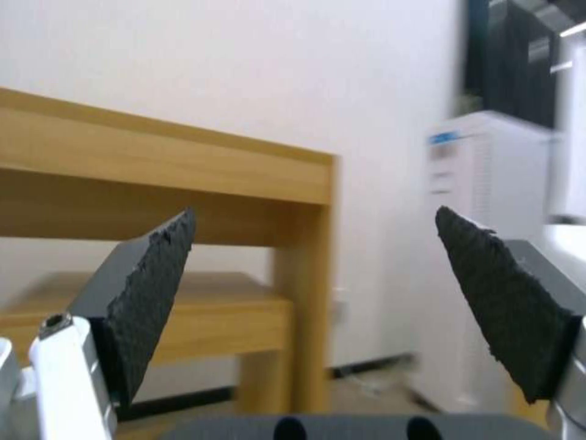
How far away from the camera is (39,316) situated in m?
0.498

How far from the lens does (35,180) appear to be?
578 millimetres
